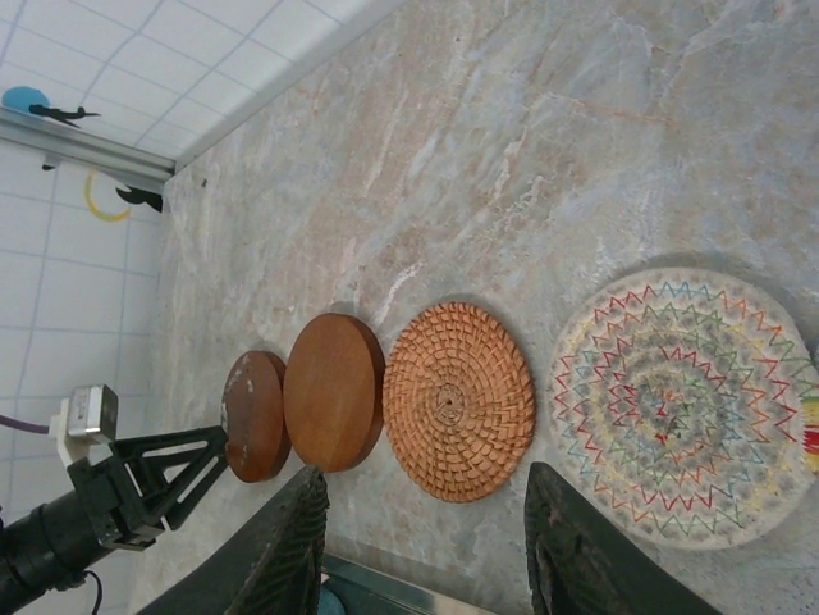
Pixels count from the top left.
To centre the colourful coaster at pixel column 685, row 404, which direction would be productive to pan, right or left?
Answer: right
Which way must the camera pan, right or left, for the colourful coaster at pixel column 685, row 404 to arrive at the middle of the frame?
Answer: right
